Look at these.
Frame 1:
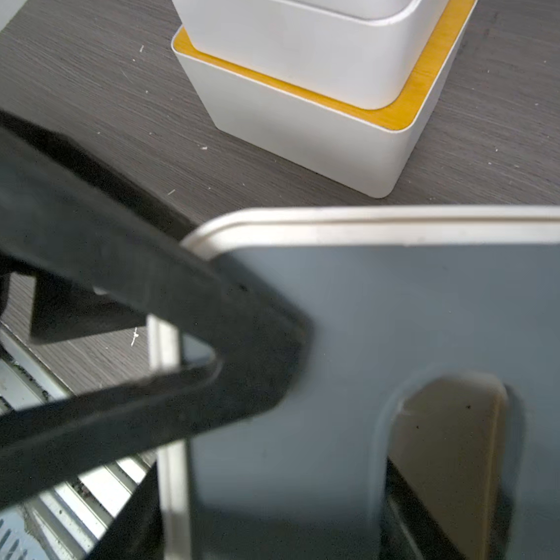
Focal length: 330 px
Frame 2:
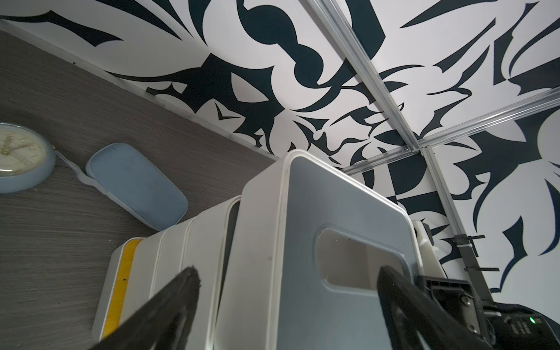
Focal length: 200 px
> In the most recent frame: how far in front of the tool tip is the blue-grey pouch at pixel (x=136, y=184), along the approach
24.5 centimeters.
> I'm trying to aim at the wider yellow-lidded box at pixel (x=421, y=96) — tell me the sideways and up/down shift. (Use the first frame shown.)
8.8 centimeters to the right and 8.4 centimeters up.
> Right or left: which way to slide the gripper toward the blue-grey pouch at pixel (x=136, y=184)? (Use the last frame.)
Left.
